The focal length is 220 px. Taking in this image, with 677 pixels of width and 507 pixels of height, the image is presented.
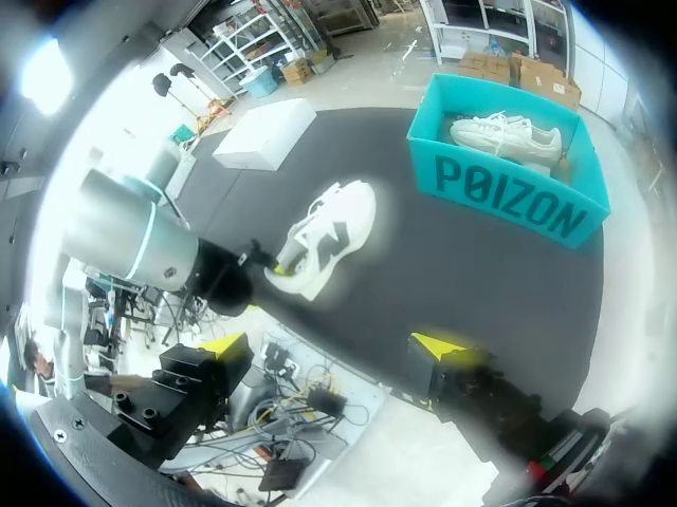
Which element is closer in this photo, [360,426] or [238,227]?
[238,227]

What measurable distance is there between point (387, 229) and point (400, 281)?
0.115m

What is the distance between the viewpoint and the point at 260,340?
137.5 cm

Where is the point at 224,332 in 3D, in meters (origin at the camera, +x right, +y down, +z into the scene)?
(-0.848, 0.604, 1.560)

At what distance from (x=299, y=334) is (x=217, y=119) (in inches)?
210.44

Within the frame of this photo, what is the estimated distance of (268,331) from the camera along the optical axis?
4.137 feet

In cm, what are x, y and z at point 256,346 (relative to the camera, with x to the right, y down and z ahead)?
(-51.2, 62.0, 137.6)

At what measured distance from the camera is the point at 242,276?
0.308 m

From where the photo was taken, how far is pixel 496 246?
0.346 m

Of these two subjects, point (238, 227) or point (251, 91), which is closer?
point (238, 227)

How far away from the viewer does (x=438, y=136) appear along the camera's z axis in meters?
0.460

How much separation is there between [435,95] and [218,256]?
1.915 feet

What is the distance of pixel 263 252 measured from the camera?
362 millimetres

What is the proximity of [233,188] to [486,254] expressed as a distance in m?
0.843

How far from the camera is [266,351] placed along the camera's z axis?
1166 millimetres

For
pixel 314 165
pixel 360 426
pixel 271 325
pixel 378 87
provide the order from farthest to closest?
pixel 378 87 > pixel 271 325 > pixel 360 426 > pixel 314 165

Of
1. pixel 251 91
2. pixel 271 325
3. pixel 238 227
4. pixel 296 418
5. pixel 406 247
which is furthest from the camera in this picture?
pixel 251 91

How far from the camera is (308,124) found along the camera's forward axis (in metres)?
0.712

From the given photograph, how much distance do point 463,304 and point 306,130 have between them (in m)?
0.736

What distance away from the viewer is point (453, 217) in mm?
405

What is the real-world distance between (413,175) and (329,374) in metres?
0.987

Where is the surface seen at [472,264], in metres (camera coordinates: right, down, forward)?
(0.264, 0.016, 0.359)

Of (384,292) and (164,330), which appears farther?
(164,330)
